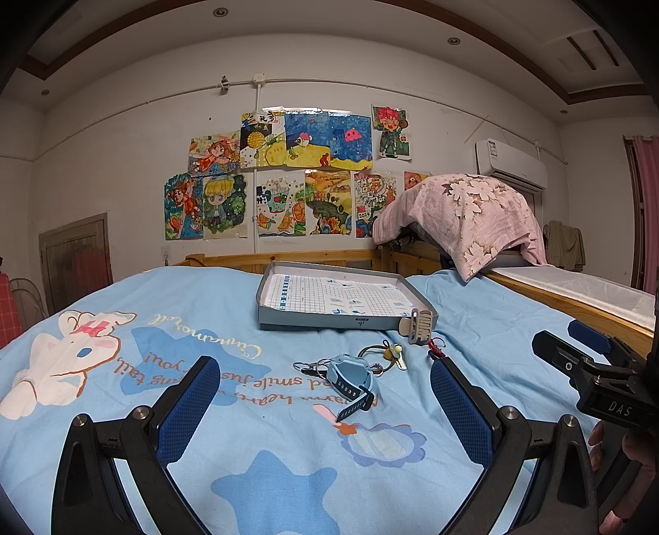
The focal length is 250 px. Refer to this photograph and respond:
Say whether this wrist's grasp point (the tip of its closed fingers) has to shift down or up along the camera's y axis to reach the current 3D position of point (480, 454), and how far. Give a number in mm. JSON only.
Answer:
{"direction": "down", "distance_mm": 19}

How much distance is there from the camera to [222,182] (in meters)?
1.206

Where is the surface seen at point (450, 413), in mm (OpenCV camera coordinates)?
(49, 50, 83)

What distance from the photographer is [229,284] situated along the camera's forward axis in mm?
519

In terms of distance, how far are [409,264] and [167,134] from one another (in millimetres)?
1537

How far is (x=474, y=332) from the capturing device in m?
0.383

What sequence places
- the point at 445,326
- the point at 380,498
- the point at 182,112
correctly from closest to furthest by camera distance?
1. the point at 380,498
2. the point at 445,326
3. the point at 182,112

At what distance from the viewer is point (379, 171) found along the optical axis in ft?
4.356

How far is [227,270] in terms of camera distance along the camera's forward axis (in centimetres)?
57.4

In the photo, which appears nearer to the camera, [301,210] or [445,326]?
[445,326]

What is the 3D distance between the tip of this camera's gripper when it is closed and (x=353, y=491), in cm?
10.6

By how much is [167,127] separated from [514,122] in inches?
102.77

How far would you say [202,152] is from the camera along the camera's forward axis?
3.745 ft

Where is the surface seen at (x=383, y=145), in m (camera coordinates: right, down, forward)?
(0.338, -0.834, 1.291)

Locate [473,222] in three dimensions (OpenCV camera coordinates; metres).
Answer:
(0.440, -0.193, 0.646)

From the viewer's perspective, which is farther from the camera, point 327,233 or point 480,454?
point 327,233

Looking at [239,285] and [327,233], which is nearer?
[239,285]

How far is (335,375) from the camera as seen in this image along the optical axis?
29.5 centimetres

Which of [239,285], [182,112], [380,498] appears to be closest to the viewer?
[380,498]

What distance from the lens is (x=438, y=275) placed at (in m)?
0.706

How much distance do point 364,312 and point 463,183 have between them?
606 millimetres

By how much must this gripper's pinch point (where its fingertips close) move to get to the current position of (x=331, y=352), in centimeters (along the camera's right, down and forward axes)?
(1.0, 6.7, 26.0)

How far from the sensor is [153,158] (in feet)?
3.566

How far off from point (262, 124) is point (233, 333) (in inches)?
49.29

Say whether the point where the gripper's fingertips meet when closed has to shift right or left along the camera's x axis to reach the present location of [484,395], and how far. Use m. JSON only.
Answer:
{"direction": "right", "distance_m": 0.056}

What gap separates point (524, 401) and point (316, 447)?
25.8 cm

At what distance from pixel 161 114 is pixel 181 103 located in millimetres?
143
